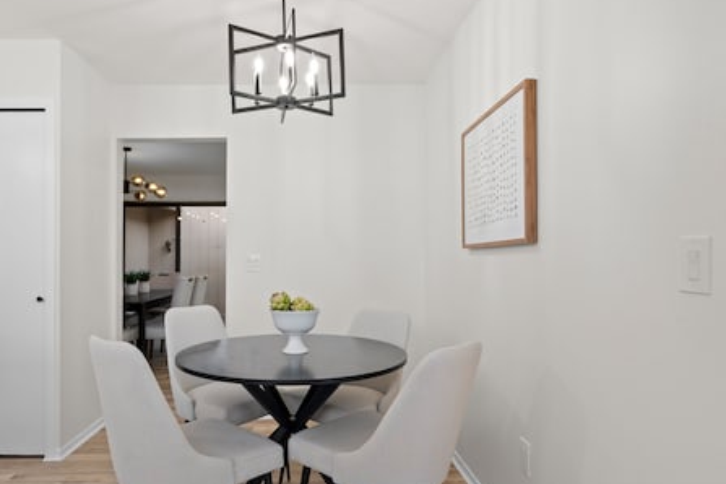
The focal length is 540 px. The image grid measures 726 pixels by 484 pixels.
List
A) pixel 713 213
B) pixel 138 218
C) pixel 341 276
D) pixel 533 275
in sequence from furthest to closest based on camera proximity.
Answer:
1. pixel 138 218
2. pixel 341 276
3. pixel 533 275
4. pixel 713 213

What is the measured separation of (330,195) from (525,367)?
7.16 ft

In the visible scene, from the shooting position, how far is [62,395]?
9.81ft

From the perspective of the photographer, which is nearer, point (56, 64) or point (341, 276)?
point (56, 64)

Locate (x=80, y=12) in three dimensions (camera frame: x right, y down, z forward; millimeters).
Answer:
(-1477, -1196, 2778)

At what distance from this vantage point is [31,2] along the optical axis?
8.72 feet

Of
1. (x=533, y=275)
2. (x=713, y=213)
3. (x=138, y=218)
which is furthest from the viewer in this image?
(x=138, y=218)

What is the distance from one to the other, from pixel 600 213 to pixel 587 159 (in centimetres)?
19

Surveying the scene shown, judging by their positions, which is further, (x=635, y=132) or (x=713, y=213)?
(x=635, y=132)

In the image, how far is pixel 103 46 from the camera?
10.5ft

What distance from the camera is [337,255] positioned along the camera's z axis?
394 centimetres

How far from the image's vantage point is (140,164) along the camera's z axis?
6834 millimetres

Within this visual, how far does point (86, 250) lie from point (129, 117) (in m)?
1.07

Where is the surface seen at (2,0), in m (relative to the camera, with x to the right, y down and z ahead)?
(-1.80, -1.20, 2.63)

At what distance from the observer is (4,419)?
2922 mm

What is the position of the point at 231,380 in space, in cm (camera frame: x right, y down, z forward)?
(-44, 47, 176)

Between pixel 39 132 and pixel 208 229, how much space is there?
18.9 ft

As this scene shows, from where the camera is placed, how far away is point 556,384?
1865 millimetres

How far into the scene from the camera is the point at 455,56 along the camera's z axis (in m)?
3.20

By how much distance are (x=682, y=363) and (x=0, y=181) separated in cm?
334

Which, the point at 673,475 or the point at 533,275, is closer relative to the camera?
the point at 673,475

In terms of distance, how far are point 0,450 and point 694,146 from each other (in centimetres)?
356

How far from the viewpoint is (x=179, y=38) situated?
3.13 metres
